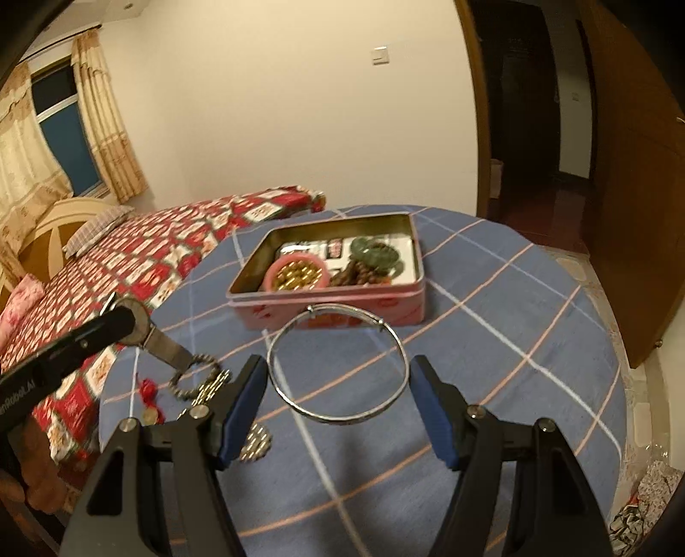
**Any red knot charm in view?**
yep

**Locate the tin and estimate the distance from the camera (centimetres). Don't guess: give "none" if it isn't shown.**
(325, 310), 14.2 cm

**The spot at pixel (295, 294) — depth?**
23.5 cm

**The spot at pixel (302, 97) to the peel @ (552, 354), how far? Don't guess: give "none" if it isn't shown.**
none

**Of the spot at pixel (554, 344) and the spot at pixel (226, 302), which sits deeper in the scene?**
the spot at pixel (226, 302)

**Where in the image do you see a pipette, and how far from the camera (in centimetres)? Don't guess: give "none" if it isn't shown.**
none

